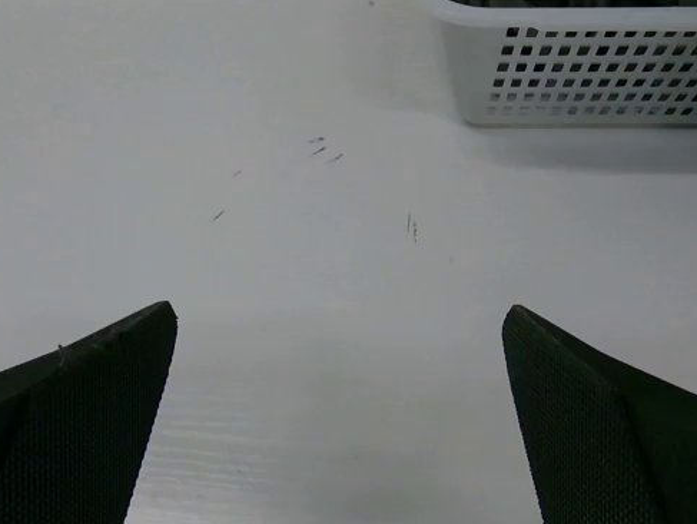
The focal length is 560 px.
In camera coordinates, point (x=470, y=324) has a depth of 0.285 metres.
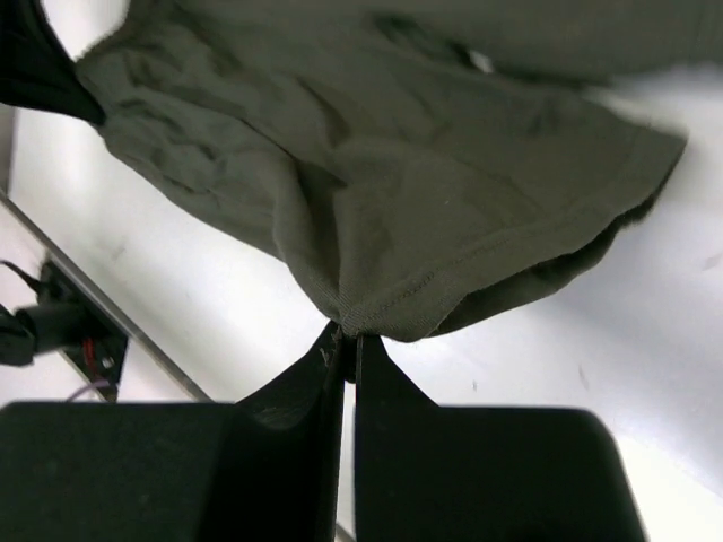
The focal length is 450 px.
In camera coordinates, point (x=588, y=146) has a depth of 0.255 metres.
